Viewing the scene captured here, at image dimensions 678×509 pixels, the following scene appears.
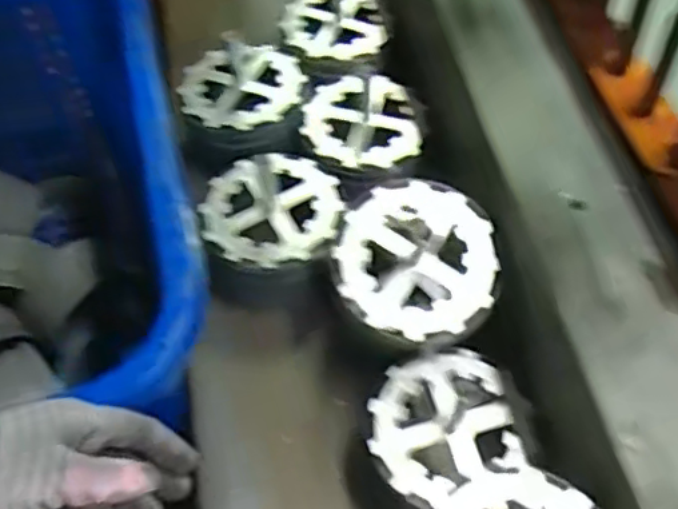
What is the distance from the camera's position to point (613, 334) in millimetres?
509

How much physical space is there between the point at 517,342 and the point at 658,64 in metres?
0.238

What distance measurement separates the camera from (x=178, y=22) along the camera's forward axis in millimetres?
1126

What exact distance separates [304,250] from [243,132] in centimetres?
17.1

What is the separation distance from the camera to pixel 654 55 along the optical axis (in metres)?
0.560

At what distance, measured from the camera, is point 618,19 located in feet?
1.960

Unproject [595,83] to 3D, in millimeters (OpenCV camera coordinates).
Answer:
(223, -148, 629)

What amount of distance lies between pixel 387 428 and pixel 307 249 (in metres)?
0.179

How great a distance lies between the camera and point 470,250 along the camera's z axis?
1.997ft

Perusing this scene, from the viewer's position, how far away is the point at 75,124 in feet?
3.677

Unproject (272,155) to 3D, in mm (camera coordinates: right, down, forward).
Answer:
(-63, -100, 749)

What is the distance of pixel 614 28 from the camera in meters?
0.606

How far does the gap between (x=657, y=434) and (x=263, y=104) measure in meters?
0.499

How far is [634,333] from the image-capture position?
20.04 inches

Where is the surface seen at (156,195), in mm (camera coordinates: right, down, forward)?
(-154, -53, 660)

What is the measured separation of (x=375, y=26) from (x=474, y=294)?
0.392 meters

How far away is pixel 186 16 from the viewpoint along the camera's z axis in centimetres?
112.3
